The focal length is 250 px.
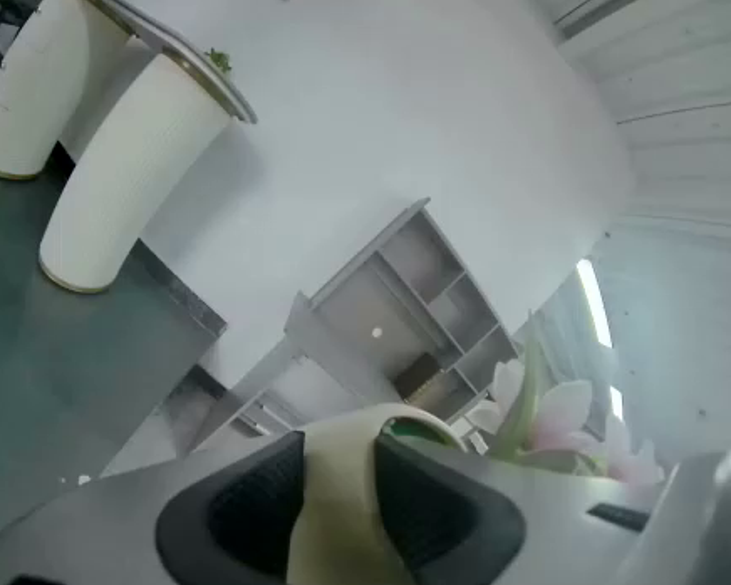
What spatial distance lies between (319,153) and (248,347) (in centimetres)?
91.6

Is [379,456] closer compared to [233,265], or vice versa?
[379,456]

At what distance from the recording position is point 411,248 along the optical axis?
97.6 cm

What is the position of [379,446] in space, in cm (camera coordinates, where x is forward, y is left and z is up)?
(9.6, -0.7, -6.5)

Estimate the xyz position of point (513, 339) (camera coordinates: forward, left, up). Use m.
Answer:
(1.190, -0.750, -0.224)

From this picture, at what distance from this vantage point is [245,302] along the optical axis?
3.417ft

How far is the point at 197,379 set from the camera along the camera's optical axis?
117.4 cm

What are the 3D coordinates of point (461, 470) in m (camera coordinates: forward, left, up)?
(0.069, -0.032, -0.056)

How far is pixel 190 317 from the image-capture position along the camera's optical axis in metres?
1.09

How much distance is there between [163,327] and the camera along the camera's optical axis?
91.1 centimetres

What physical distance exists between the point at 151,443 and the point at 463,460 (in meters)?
1.25

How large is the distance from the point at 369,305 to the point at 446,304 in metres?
0.33

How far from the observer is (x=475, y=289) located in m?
1.00

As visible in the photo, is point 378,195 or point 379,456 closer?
point 379,456

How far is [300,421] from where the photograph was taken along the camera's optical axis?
1124 millimetres

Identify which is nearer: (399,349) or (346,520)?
(346,520)

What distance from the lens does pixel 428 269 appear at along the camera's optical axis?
1006 millimetres

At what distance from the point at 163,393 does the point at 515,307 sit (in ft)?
5.12

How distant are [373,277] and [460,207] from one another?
0.46 metres

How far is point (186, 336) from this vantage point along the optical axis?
1.00m

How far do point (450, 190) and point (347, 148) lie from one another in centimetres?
42.1
